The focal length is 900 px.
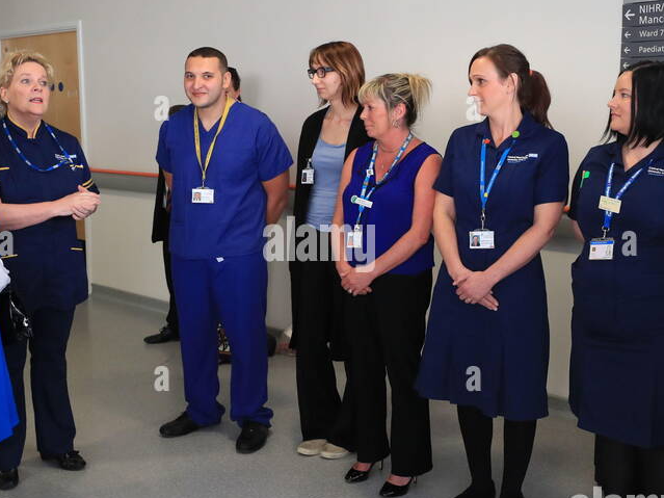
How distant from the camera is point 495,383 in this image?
2.91 metres

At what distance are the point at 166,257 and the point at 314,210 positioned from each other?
7.80ft

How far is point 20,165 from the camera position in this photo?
10.7 feet

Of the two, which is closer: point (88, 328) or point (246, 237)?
point (246, 237)

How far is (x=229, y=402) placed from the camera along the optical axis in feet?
14.8

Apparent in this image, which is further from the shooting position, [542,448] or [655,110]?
[542,448]

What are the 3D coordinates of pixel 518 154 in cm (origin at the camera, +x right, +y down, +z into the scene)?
(58, -30, 287)

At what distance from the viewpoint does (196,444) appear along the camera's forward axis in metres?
3.87

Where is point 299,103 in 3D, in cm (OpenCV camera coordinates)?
(-20, -87, 546)

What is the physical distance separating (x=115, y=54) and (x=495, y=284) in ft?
15.7

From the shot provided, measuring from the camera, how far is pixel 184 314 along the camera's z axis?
12.6ft

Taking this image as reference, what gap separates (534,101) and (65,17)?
518cm

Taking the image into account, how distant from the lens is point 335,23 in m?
5.19

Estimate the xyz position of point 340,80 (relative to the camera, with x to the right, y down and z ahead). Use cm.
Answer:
(3, -67, 363)

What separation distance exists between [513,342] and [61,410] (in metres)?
1.83

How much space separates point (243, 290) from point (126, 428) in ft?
3.03

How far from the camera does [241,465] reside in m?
3.62

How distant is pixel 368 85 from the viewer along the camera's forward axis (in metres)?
3.19

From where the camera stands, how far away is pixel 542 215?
2835mm

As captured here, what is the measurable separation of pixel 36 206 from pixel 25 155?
0.22 metres

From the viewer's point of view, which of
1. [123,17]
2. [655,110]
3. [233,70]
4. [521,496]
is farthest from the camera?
[123,17]

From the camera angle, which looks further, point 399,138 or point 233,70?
point 233,70

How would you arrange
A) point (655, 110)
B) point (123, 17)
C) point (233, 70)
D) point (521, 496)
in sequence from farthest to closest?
point (123, 17)
point (233, 70)
point (521, 496)
point (655, 110)
